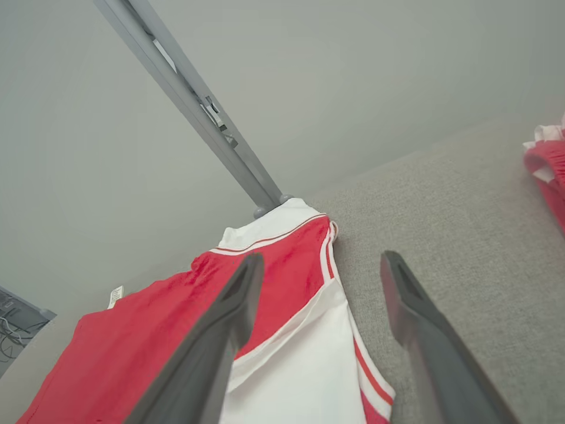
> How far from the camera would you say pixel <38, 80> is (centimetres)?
It's roughly 61.0 cm from the lens.
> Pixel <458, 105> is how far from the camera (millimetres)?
It's 537 mm away.
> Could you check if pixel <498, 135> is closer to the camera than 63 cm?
yes
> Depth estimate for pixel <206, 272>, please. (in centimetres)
Close to 33.7 cm.
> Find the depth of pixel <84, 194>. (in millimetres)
It's 768 mm away.
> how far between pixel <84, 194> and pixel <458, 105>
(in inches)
Straight line: 34.2 in.
